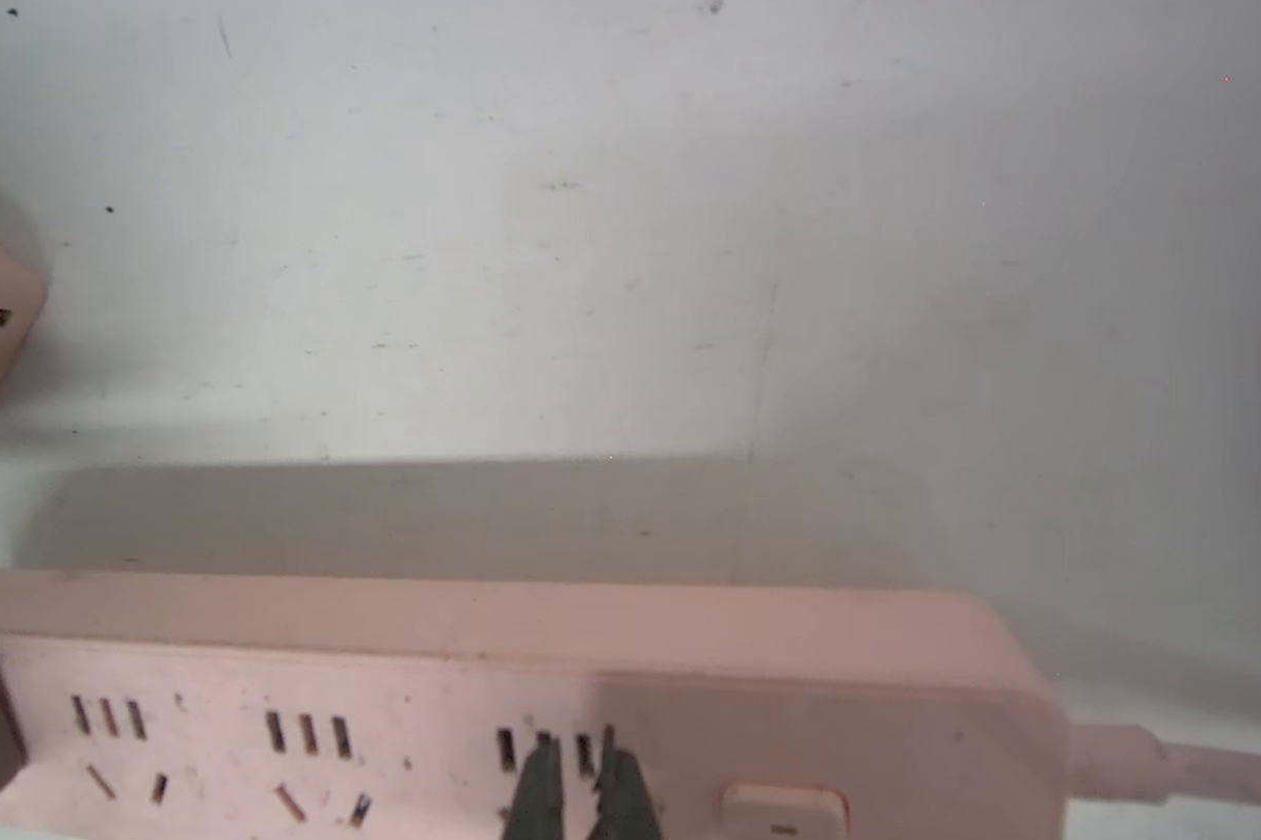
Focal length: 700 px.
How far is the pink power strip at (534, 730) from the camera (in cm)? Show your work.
True span ≈ 17.9 cm
Opposite edges: (3, 683), (1068, 779)
Apparent span = √((1068 − 3)² + (779 − 683)²) = 1069 px
Depth = focal length × true span ÷ apparent span = 700 × 17.9 ÷ 1069 = 11.7 cm
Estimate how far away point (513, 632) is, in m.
0.114
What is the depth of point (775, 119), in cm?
14.3
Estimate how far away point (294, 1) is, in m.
0.170
